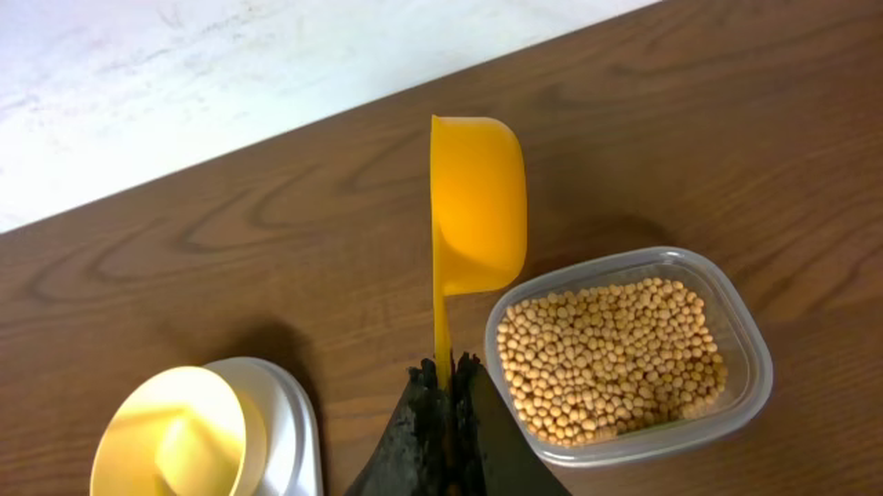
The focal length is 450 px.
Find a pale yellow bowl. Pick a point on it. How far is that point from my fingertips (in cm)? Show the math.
Where the fingertips would meet: at (436, 409), depth ≈ 9.5 cm
Pale yellow bowl: at (182, 448), depth ≈ 33.9 cm
Forward = object depth − fingertip depth = 33.9 − 9.5 = 24.4 cm
Right of the fingertips ≈ -19.4 cm
Down from the fingertips ≈ 12.1 cm
Straight-line distance = √(forward² + right² + down²) = √(24.4² + (-19.4)² + 12.1²) = 33.4 cm
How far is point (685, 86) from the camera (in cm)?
43.5
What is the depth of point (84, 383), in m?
0.44
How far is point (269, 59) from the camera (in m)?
0.44
